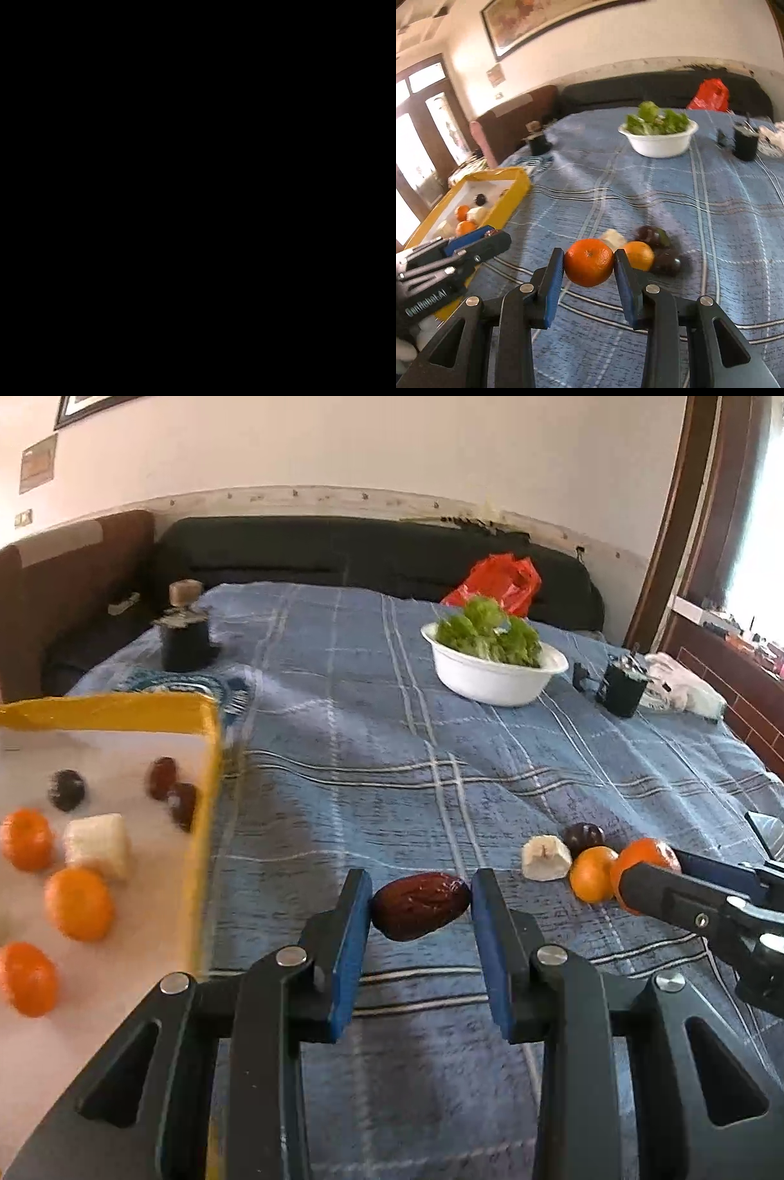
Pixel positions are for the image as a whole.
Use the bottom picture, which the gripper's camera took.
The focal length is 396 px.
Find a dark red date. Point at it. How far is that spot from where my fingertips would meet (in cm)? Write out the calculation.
Where the fingertips would meet: at (422, 879), depth ≈ 13.1 cm
Dark red date: at (421, 905), depth ≈ 10.8 cm
Ahead = object depth − fingertip depth = 10.8 − 13.1 = -2.3 cm
Right of the fingertips ≈ 0.0 cm
Down from the fingertips ≈ 0.2 cm
Distance = √(ahead² + right² + down²) = √((-2.3)² + 0.0² + 0.2²) = 2.3 cm
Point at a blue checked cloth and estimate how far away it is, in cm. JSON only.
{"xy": [359, 742], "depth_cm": 29.4}
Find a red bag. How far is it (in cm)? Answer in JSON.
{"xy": [499, 583], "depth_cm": 101.2}
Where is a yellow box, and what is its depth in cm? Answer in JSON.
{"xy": [202, 795], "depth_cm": 17.8}
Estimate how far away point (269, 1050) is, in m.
0.050
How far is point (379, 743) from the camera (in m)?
0.291
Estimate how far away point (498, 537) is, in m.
1.375
